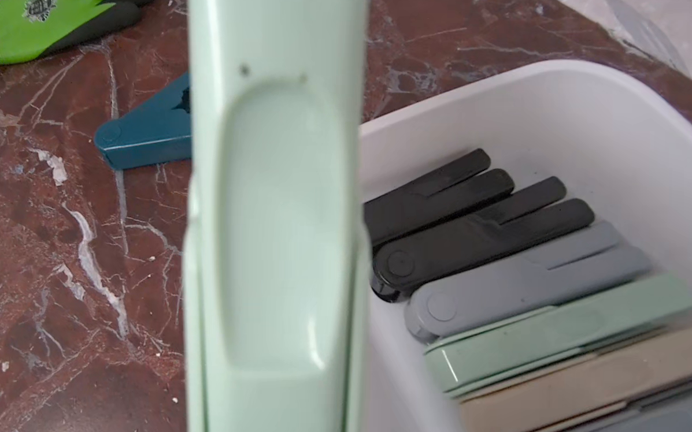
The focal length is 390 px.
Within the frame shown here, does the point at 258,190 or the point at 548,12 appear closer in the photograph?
the point at 258,190

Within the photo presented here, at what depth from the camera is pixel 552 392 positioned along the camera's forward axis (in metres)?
0.222

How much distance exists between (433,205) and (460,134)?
4.9cm

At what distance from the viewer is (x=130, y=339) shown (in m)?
0.240

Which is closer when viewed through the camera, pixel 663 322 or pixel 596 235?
pixel 663 322

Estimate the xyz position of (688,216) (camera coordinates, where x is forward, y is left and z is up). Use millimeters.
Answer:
(266, -188, -2)

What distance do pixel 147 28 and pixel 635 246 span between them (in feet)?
1.465

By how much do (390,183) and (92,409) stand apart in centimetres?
24.5

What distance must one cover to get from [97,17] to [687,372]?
510mm

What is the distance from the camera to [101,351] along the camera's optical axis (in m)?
0.234

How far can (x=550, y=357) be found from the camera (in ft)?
0.759

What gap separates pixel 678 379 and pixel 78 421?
1.103 feet

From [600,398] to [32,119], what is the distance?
1.517 ft

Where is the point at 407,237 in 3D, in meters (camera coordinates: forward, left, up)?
(0.262, -0.036, -0.014)

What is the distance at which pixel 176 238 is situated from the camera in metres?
0.278

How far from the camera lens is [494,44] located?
0.398 meters

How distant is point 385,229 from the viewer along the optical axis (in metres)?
0.262

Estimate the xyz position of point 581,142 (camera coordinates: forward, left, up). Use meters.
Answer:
(0.300, -0.151, 0.044)

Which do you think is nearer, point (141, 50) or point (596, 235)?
point (596, 235)

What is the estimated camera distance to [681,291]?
0.252 meters

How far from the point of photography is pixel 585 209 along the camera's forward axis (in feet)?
0.933

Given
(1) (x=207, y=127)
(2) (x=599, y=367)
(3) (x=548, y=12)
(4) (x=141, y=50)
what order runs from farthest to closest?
(3) (x=548, y=12) → (4) (x=141, y=50) → (2) (x=599, y=367) → (1) (x=207, y=127)

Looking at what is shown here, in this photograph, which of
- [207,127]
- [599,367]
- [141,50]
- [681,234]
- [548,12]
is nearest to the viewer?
[207,127]
